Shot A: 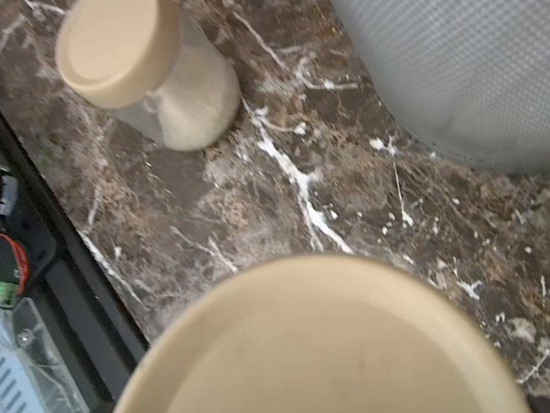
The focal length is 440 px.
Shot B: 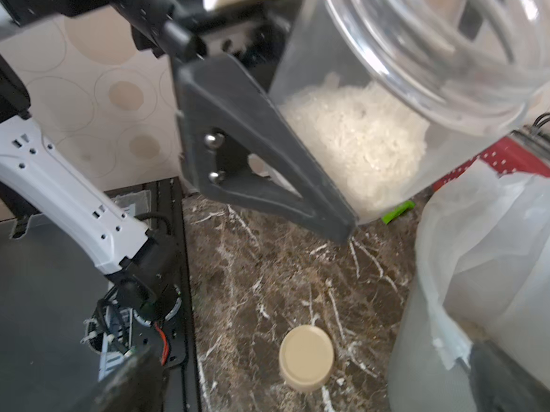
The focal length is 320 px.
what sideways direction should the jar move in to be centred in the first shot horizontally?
right

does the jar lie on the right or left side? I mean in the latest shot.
right

